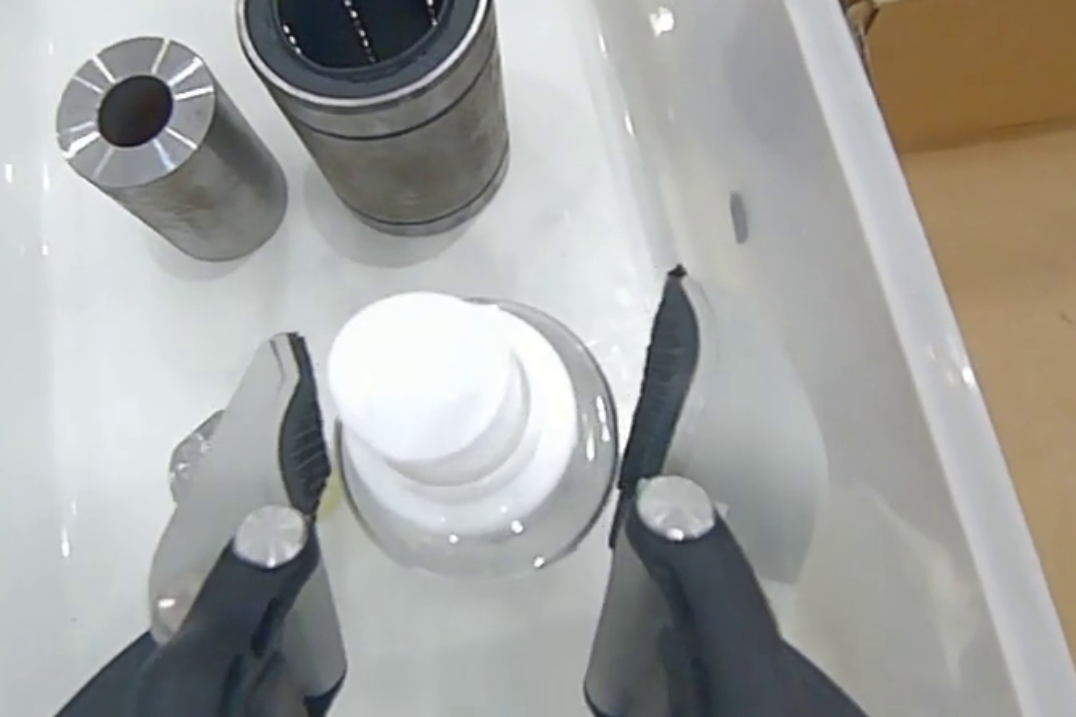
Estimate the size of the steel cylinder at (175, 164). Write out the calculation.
Actual size ≈ 5.9 cm
Edge pixels: (95, 57), (243, 255)
Size in the image = √((243 − 95)² + (255 − 57)²) = 247 px
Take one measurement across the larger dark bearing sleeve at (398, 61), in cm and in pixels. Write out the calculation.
Actual size ≈ 4.7 cm
Edge pixels: (261, 77), (498, 50)
Size in the image = √((498 − 261)² + (77 − 50)²) = 239 px
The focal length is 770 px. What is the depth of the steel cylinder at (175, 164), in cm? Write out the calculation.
Distance from the camera = focal length × actual size / size in the image = 770 × 5.9 / 247 = 18.4 cm
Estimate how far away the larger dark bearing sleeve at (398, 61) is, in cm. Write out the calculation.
Distance from the camera = focal length × actual size / size in the image = 770 × 4.7 / 239 = 15.1 cm
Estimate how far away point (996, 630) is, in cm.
9.2
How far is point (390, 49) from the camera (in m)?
0.187
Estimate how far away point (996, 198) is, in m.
0.199
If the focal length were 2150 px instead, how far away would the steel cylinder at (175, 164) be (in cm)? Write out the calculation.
Distance from the camera = focal length × actual size / size in the image = 2150 × 5.9 / 247 = 51.4 cm
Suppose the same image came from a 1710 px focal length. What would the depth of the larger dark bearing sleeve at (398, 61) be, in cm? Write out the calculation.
Distance from the camera = focal length × actual size / size in the image = 1710 × 4.7 / 239 = 33.6 cm
